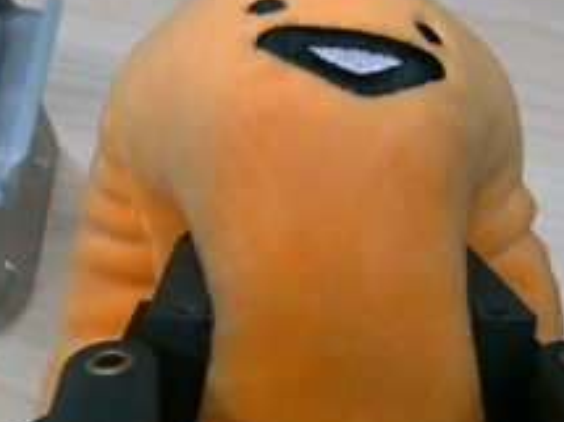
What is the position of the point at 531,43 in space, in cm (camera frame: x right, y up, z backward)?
(14.8, 10.0, -34.6)

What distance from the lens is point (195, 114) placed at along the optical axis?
83 mm

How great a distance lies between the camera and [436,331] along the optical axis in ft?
0.245

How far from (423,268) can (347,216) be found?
0.48 inches

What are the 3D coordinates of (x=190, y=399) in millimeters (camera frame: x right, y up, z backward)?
(-13, -26, -77)

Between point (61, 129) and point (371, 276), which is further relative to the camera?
point (61, 129)

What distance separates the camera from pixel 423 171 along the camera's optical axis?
0.078 metres

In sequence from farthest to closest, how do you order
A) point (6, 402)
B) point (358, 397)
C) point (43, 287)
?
point (43, 287) → point (6, 402) → point (358, 397)

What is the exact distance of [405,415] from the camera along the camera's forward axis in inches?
2.87

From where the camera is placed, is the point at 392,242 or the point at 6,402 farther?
the point at 6,402

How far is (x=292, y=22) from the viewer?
0.085 metres

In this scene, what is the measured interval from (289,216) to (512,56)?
1.020 feet

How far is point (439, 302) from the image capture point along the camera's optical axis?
0.075m

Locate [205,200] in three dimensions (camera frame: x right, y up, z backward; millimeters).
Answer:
(-11, 1, -80)

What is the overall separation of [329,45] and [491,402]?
0.055 meters

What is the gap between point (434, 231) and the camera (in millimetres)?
77

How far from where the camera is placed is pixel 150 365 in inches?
2.75

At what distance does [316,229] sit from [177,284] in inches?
0.89

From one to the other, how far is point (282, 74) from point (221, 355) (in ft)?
0.128

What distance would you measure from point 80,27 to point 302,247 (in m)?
0.337

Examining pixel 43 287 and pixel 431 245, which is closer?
pixel 431 245

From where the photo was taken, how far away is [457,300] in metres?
0.077

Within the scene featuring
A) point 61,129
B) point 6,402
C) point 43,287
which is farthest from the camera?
point 61,129
